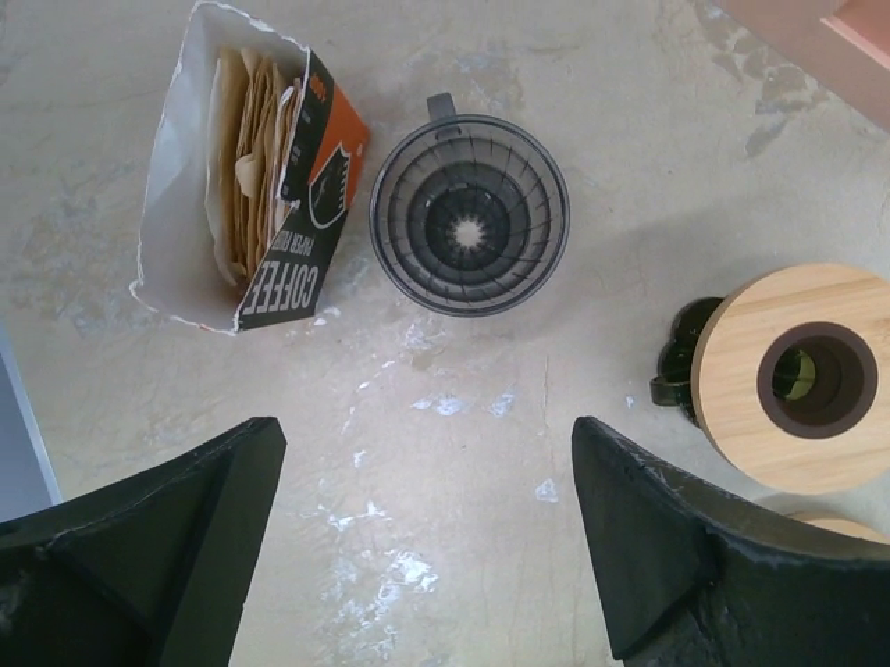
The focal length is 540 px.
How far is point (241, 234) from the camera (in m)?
0.295
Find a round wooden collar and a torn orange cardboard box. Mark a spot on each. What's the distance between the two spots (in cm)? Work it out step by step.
Round wooden collar: pixel (816, 443), depth: about 27.6 cm
Torn orange cardboard box: pixel (187, 284), depth: about 27.6 cm
Difference across the image: about 33.5 cm
Depth difference = 27.6 - 27.6 = 0.0 cm
Total distance = sqrt(difference across the image^2 + depth difference^2) = sqrt(33.5^2 + 0.0^2) = 33.5 cm
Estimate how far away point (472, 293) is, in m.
0.307
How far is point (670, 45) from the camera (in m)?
0.355
